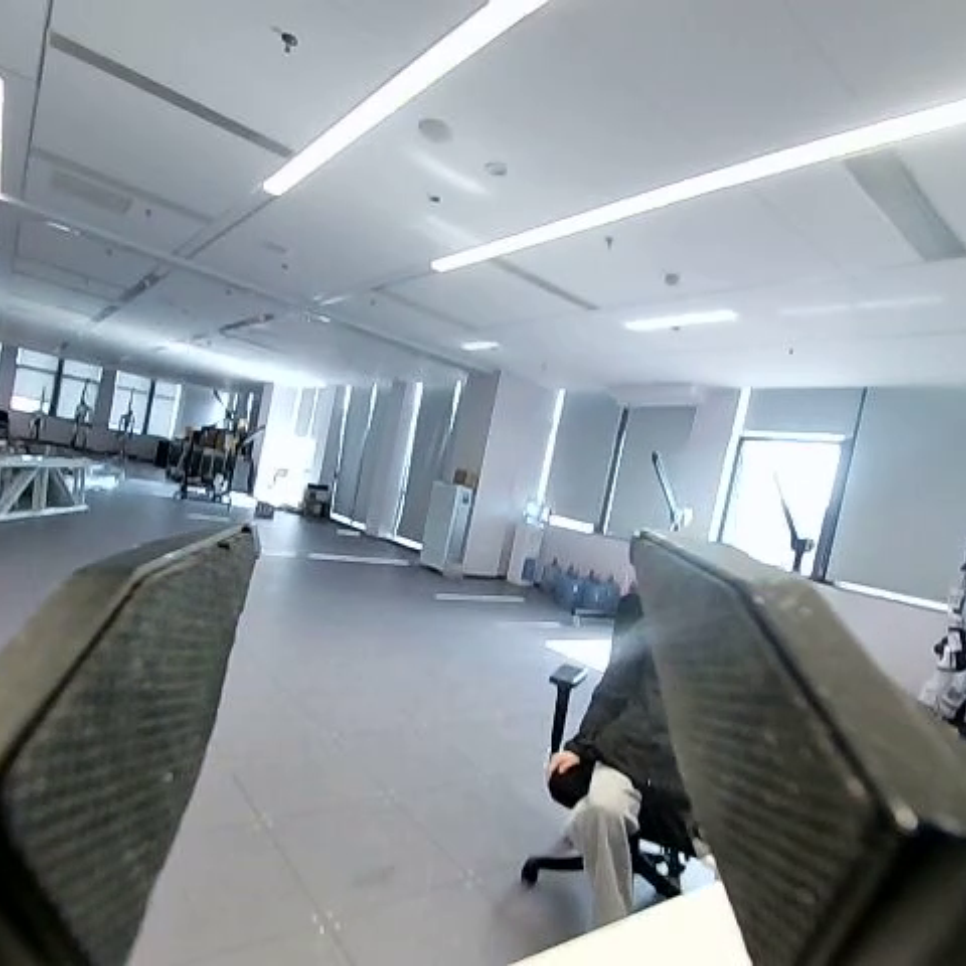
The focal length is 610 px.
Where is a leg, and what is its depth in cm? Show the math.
Pixel: (604, 820)
Opposite edges: (575, 842), (629, 846)
Apparent span = √((629 − 575)² + (846 − 842)²) = 54 px
True span ≈ 11.6 cm
Distance from the camera = focal length × true span / apparent span = 610 × 11.6 / 54 = 131.0 cm
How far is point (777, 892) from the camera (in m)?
0.06
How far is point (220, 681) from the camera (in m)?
0.09
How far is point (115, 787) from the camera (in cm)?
6.2
